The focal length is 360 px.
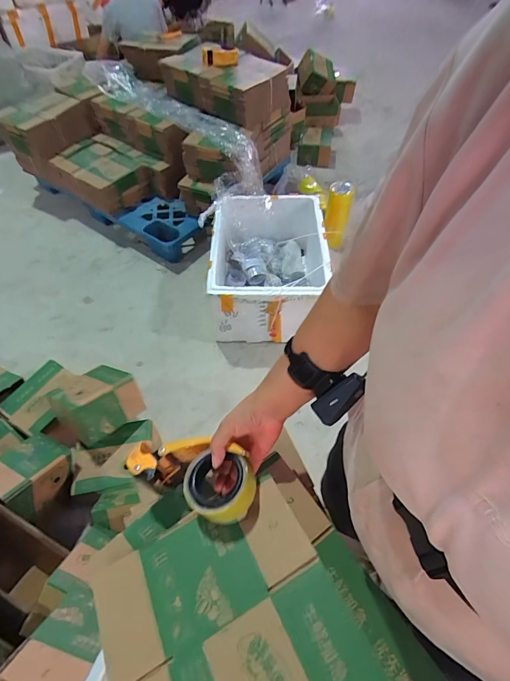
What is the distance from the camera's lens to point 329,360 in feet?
1.38

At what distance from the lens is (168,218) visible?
6.518ft

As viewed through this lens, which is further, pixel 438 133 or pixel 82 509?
pixel 82 509

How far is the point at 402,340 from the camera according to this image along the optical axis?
22.4 centimetres

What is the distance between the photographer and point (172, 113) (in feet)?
6.73

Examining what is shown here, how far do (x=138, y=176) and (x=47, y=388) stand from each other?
1337 mm

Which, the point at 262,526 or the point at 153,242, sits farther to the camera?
the point at 153,242

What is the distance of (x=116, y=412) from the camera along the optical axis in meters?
1.11

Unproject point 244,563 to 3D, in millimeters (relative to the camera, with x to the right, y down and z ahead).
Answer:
(-13, 276, 447)

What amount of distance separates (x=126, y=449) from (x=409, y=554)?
1.00 metres

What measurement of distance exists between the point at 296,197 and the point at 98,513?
1.58 m

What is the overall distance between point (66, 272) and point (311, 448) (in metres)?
1.51

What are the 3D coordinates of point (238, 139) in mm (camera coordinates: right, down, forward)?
(-90, -1066, 1914)

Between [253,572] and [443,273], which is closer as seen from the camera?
[443,273]

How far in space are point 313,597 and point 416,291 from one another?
0.43 metres

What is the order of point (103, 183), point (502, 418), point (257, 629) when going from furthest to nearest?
point (103, 183), point (257, 629), point (502, 418)

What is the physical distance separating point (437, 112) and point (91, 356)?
1637 mm

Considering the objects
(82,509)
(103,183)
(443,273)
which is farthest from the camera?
(103,183)

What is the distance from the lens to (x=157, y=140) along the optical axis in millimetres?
2061

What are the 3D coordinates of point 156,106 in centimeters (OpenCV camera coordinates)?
(-57.5, -136.8, 210.8)

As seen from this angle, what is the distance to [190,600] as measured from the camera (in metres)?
0.43

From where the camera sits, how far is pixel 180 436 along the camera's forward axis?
1.32 metres

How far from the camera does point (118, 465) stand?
3.598ft
